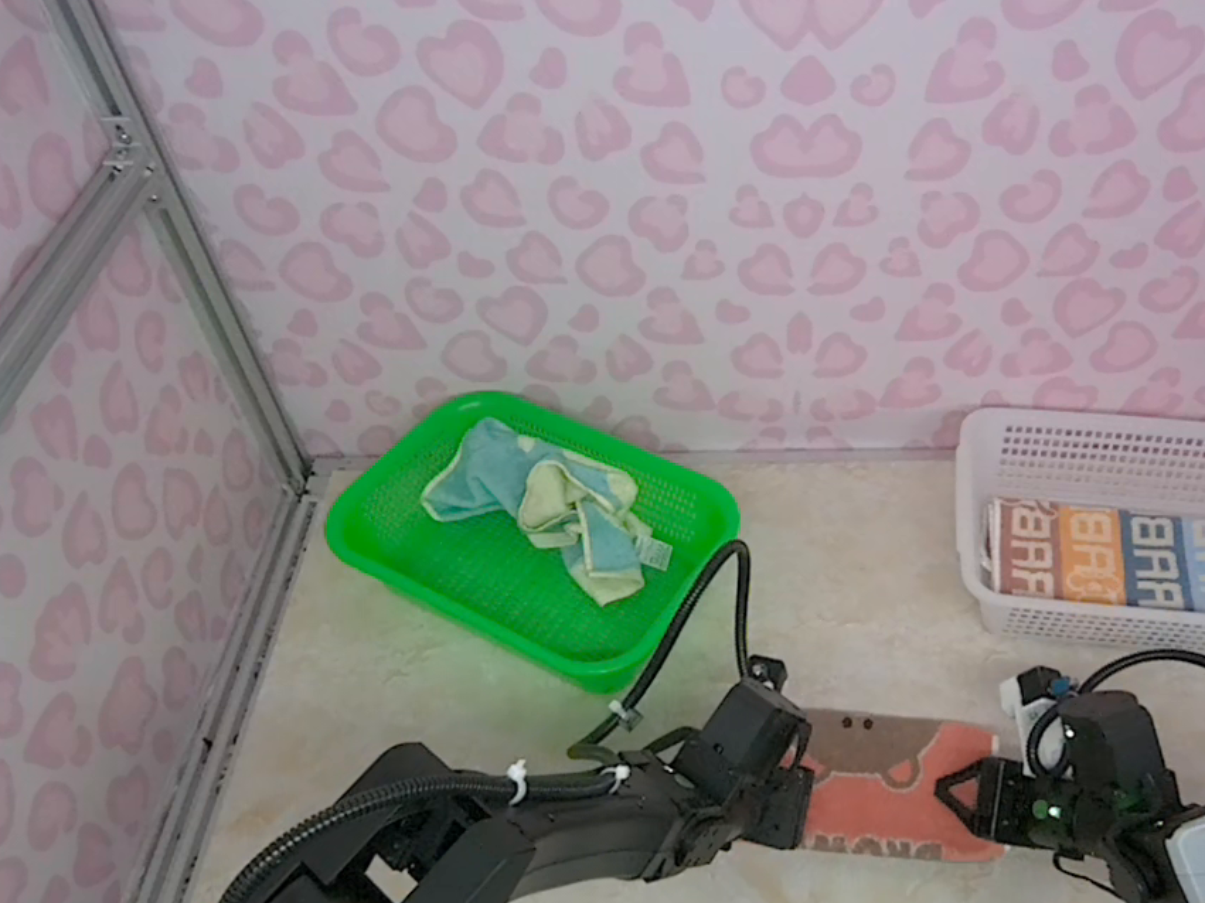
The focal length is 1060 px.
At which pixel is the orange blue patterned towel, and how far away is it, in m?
(1064, 552), 1.094 m
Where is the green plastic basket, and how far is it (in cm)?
(557, 531), 111.8 cm
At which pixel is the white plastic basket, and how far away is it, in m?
(1151, 530), 1.101 m
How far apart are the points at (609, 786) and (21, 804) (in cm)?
52.8
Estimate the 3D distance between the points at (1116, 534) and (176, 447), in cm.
95.4
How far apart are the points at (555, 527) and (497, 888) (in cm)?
65.3
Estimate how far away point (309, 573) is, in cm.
114.6
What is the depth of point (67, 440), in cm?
88.5
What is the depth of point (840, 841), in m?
0.910
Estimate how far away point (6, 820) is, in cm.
81.3
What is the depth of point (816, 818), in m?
0.922
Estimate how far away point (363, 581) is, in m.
1.025
